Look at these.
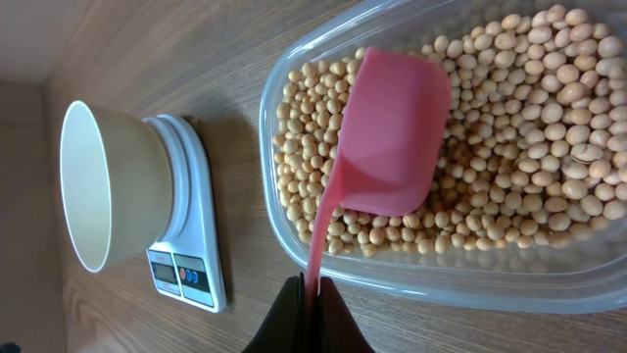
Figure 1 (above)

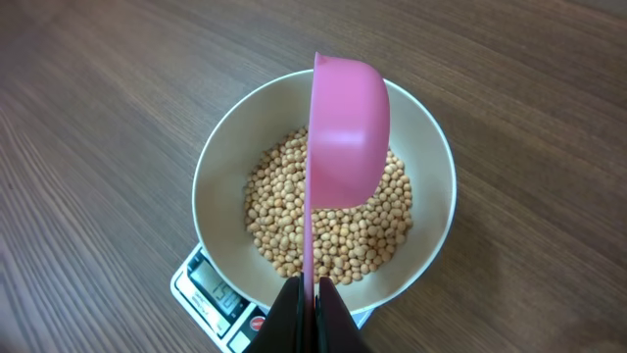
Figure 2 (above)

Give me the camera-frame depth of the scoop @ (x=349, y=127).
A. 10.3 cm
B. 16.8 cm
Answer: A
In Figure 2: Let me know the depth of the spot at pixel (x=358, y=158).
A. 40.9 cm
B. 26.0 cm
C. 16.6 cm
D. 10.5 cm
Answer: D
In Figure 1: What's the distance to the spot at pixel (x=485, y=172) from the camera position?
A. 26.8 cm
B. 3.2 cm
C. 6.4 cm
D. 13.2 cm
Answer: D
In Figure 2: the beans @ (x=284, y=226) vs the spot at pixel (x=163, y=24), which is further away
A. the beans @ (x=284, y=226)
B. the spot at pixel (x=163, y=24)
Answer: B
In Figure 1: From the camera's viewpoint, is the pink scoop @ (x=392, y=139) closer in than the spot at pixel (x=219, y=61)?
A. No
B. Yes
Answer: B
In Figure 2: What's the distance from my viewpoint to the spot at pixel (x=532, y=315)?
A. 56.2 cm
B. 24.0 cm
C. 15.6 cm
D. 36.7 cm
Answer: B
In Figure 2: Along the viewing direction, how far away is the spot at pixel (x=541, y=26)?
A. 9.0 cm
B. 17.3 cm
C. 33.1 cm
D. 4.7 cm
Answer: C
